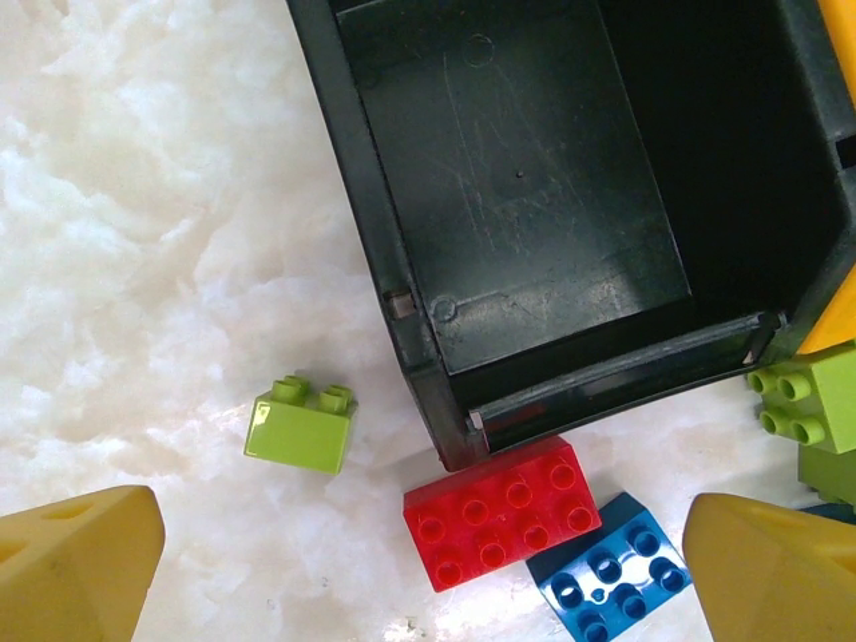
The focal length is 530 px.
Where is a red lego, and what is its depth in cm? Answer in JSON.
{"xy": [488, 515], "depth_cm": 18.2}
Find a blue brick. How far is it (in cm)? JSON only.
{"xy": [605, 578], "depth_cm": 18.2}
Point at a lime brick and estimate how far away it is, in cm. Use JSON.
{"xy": [298, 427], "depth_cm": 16.9}
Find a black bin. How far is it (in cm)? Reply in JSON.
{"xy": [602, 190], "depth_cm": 19.8}
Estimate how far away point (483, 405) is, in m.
0.157
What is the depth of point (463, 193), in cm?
19.8
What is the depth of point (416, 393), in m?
0.130
